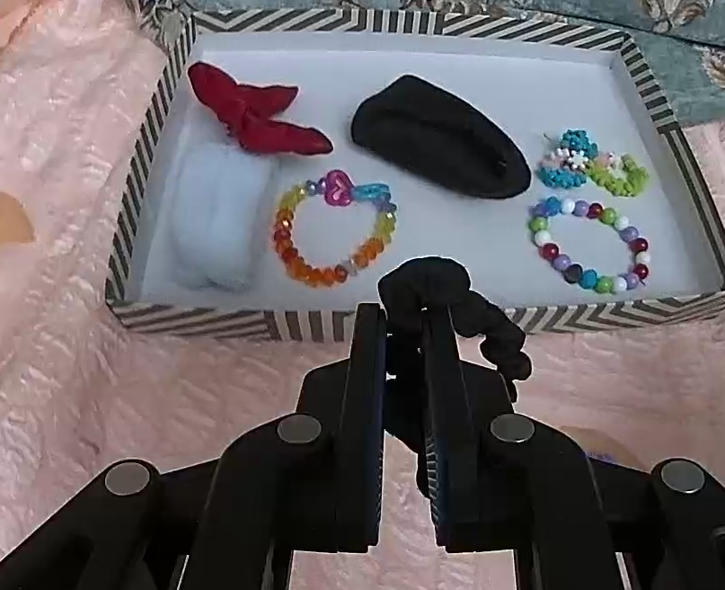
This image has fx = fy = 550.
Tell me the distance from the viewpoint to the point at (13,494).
199 mm

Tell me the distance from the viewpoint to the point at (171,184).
312 mm

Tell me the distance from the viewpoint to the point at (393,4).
378 mm

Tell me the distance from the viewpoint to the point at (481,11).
372 mm

